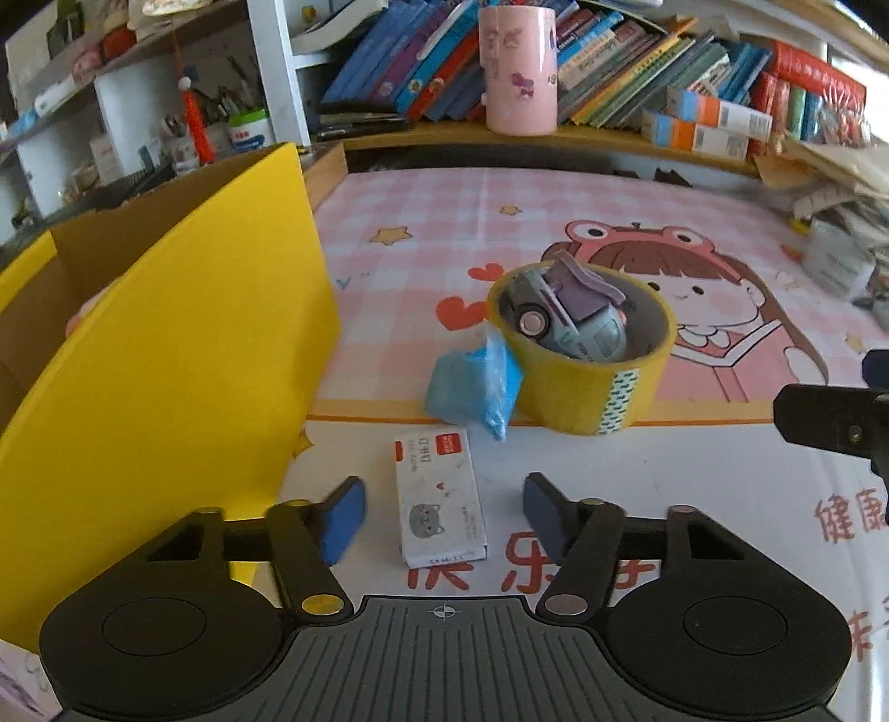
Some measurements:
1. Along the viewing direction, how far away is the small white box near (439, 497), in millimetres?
about 148 millimetres
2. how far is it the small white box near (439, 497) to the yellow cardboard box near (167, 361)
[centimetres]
about 10.3 centimetres
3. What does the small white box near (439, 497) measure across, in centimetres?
about 3.0 centimetres
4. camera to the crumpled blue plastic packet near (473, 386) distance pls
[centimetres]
about 15.7 centimetres
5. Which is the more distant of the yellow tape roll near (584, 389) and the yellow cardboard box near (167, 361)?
the yellow tape roll
